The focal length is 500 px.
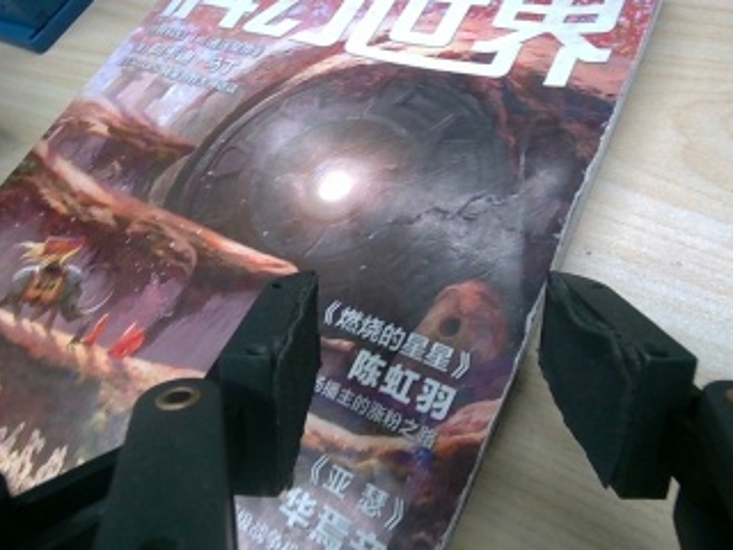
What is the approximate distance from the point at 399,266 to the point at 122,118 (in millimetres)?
124

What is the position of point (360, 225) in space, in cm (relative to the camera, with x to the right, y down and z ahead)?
(-0.1, -1.3, 13.1)

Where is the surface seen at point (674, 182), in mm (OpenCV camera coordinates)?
(80, -24, 125)

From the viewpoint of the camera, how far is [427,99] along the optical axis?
0.471 feet

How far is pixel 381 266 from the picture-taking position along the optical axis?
0.407 ft

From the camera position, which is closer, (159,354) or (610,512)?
(610,512)

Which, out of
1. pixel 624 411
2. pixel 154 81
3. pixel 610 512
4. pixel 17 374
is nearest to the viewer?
pixel 624 411

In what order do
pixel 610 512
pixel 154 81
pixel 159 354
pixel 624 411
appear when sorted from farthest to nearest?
pixel 154 81 → pixel 159 354 → pixel 610 512 → pixel 624 411

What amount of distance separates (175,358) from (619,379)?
0.304ft

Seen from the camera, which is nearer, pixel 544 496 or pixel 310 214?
pixel 544 496

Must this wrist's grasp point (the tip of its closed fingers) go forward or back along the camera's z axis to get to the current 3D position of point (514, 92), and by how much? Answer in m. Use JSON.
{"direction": "forward", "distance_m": 0.022}

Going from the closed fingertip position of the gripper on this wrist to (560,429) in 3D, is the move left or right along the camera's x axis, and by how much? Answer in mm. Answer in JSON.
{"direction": "right", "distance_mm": 29}

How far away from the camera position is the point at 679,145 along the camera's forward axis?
129 mm

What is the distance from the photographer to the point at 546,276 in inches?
3.65

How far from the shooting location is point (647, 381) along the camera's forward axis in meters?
0.06

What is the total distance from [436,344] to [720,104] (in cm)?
10.4

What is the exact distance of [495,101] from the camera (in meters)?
0.14

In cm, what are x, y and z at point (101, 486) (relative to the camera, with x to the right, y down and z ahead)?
(-3.3, 2.6, 6.2)

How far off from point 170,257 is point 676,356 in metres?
0.13

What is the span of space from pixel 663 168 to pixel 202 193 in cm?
13.1

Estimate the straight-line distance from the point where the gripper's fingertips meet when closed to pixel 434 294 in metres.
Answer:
0.005

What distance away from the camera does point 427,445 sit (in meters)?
0.10

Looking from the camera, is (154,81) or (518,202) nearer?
(518,202)

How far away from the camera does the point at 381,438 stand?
10.6cm

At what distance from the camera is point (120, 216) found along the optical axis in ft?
0.52

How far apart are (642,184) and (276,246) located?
0.10 meters

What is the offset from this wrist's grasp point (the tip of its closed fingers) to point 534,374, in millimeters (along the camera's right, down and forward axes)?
(25, 16, 0)
